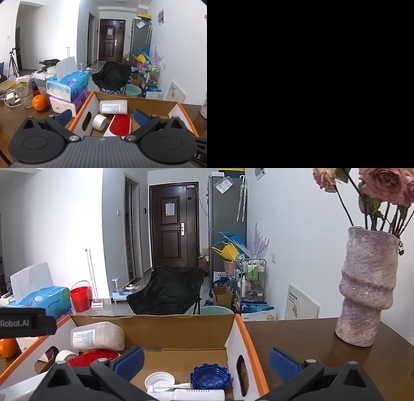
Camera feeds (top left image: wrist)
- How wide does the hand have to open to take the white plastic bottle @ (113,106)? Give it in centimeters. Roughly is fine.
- about 4 centimeters
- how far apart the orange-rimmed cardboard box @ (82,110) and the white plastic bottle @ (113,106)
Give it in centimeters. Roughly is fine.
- about 9 centimeters
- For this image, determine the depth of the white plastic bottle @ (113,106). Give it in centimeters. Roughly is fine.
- about 27 centimeters
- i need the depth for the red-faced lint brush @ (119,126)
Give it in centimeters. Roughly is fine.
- about 21 centimeters
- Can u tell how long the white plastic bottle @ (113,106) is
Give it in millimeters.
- about 83 millimeters
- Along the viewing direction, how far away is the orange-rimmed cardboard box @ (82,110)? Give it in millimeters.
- about 237 millimeters
